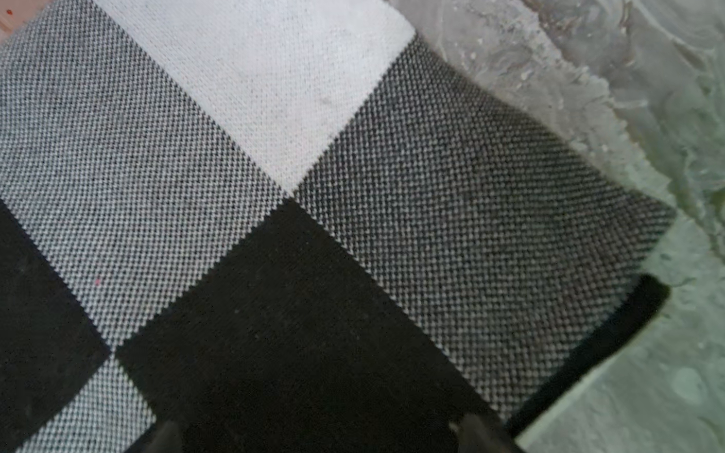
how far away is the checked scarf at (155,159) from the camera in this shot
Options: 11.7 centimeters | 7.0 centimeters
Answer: 11.7 centimeters
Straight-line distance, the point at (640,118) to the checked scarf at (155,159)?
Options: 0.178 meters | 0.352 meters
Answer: 0.178 meters
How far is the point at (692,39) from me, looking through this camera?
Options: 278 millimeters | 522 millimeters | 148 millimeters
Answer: 148 millimeters
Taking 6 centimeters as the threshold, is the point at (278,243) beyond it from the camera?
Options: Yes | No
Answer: Yes
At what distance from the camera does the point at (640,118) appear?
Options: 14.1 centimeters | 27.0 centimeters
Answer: 14.1 centimeters
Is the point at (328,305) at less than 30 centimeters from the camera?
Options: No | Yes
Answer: Yes
